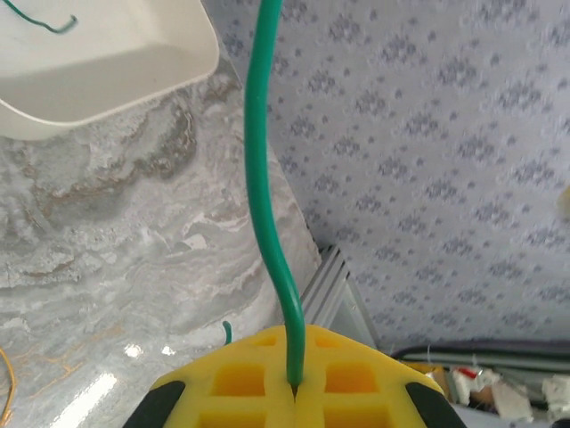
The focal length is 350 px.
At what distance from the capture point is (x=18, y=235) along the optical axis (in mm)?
287

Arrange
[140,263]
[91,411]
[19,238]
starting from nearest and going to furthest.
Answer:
[19,238] < [91,411] < [140,263]

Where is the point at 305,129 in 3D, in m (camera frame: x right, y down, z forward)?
(0.030, -0.152, 0.628)

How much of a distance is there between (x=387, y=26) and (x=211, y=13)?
11.65 inches

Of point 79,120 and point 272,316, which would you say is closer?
point 79,120

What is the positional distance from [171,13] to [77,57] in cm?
12.6

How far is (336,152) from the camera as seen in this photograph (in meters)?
0.63

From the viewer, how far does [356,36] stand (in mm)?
513

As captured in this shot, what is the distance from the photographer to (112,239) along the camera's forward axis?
0.35 meters

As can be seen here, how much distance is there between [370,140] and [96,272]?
0.45 m

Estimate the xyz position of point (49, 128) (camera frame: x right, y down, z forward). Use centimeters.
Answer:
(-18.2, -6.5, 26.2)

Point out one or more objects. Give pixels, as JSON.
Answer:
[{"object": "green cable", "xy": [263, 178]}]

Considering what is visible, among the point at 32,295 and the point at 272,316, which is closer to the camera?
the point at 32,295

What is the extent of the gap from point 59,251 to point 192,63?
0.25m

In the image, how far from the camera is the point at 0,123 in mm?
252

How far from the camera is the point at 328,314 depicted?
659 mm

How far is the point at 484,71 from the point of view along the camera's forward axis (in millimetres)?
467

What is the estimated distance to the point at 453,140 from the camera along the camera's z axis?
53.0 centimetres
